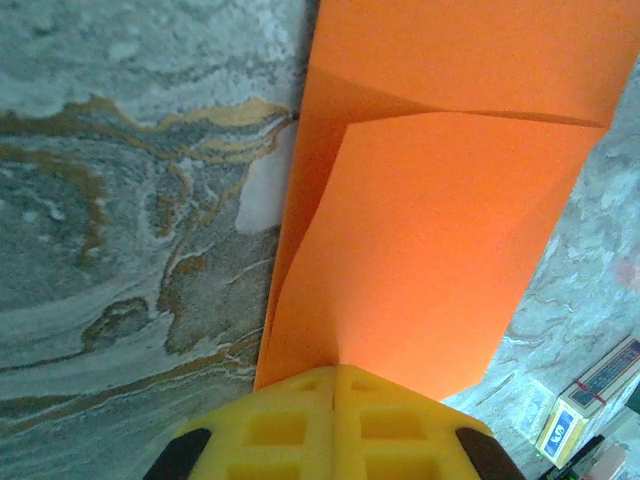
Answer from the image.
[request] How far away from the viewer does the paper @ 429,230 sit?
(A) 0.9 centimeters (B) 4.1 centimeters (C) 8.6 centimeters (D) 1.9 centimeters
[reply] (C)
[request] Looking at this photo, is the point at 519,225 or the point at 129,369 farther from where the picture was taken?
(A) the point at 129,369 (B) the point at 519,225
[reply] (B)
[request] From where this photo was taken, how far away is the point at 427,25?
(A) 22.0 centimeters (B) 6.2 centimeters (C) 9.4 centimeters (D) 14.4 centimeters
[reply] (B)
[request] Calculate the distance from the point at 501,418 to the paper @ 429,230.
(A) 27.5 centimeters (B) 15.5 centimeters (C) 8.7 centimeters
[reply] (B)
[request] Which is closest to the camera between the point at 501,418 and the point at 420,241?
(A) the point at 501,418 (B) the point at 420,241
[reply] (B)
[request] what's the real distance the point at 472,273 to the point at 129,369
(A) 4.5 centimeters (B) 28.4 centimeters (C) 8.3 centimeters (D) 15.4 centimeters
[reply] (C)
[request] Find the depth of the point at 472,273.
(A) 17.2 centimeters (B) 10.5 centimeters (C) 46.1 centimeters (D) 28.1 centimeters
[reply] (B)
